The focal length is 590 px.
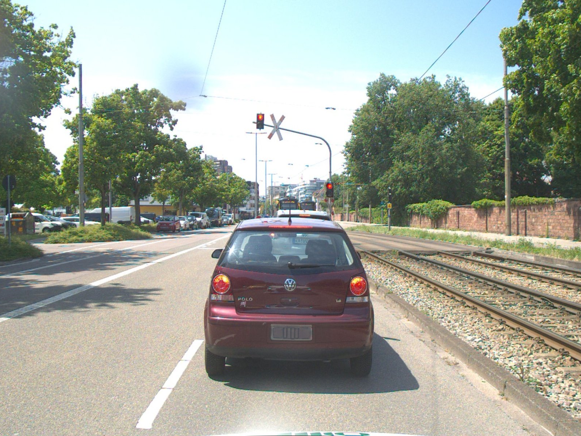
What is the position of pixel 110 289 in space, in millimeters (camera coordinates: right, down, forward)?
(-3620, 1369, 11804)

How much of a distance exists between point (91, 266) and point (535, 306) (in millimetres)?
12665

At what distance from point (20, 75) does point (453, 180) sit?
183ft

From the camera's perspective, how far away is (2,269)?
58.3 feet

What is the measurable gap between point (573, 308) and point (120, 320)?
24.1 feet

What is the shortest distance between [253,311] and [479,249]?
830 inches

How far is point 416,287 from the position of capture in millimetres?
13003

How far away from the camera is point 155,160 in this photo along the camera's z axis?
156 ft

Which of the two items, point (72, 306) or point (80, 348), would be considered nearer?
point (80, 348)

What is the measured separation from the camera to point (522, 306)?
10302mm

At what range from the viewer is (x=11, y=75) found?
22.6 m

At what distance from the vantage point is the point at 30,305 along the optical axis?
952 cm

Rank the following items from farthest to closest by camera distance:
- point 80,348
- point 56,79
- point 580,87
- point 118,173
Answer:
point 118,173, point 56,79, point 580,87, point 80,348

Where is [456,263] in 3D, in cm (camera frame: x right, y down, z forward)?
(539, 141, 1898)

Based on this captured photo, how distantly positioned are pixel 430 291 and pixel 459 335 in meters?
5.24

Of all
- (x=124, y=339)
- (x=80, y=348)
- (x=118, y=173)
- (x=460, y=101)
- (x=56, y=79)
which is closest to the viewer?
(x=80, y=348)

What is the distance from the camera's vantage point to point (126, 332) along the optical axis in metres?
7.50

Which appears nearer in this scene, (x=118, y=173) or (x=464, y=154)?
(x=118, y=173)

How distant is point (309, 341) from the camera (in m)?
5.06

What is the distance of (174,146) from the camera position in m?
52.8

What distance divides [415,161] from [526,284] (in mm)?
58084

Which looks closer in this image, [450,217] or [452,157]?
[450,217]

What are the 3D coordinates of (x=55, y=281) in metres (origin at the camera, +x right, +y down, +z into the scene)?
(-5.36, 1.38, 13.40)
